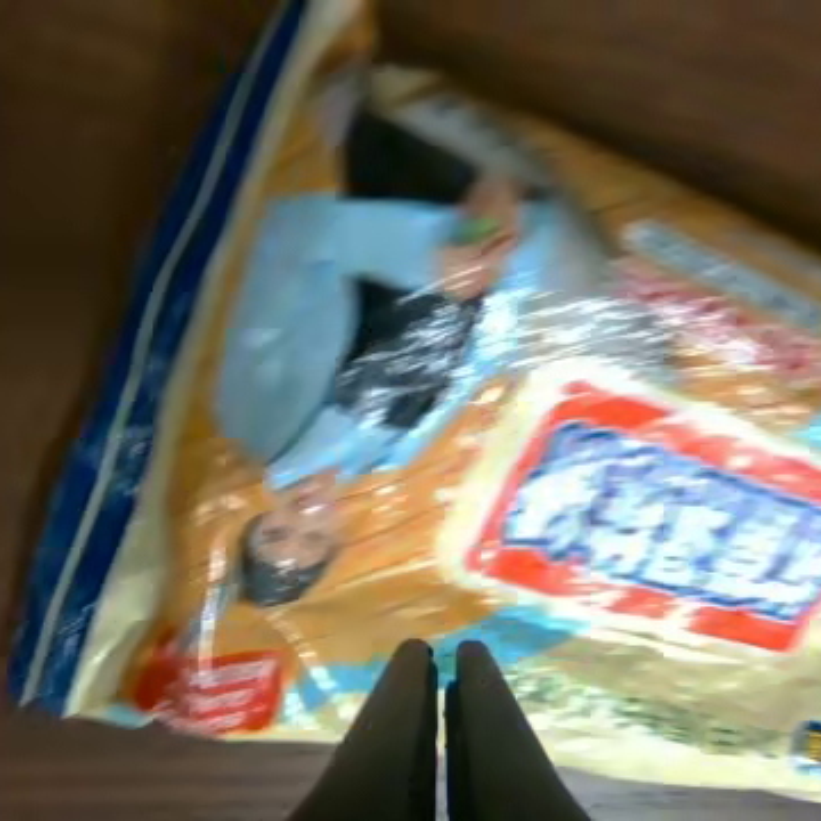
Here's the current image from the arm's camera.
does the snack packet at (630, 502) fall within 4 cm of gripper tips
Reply YES or NO.
NO

